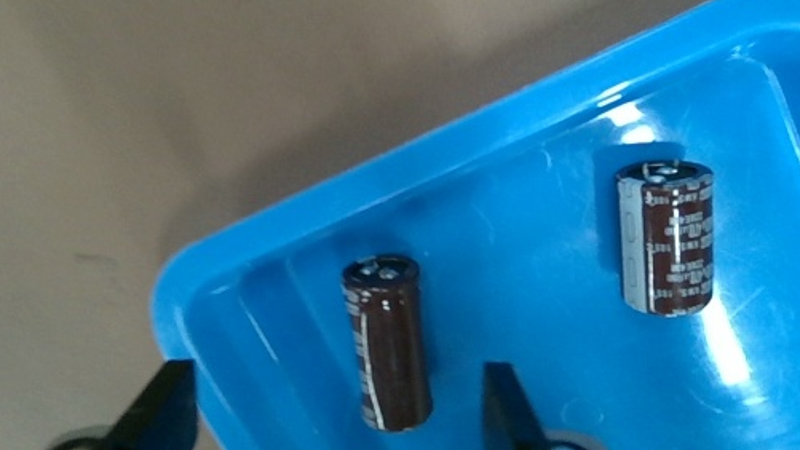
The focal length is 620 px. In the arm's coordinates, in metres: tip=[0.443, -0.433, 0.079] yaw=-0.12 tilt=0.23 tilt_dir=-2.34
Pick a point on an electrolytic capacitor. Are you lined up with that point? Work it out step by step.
Electrolytic capacitor: pixel (390, 340)
Spot straight below the gripper: (369, 307)
Gap right in the picture ≈ 0.007 m
Gap up in the picture ≈ -0.013 m
Picture right, in the arm's axes = (cos(yaw), sin(yaw)) = (cos(-0.12), sin(-0.12)) = (0.993, -0.120)
Picture up, in the arm's axes = (-sin(yaw), cos(yaw)) = (0.120, 0.993)
Move = gap right × picture right + gap up × picture up = 0.007 × (0.993, -0.120) + (-0.013) × (0.120, 0.993) = (0.005, -0.014) m
Target = tip + move = (0.443, -0.433) + (0.005, -0.014) = (0.448, -0.447) m
Length of the move = √(0.005² + (-0.014)²) = 0.015 m
Lined up (within 0.02 m)? 0.015 < 0.02, so yes
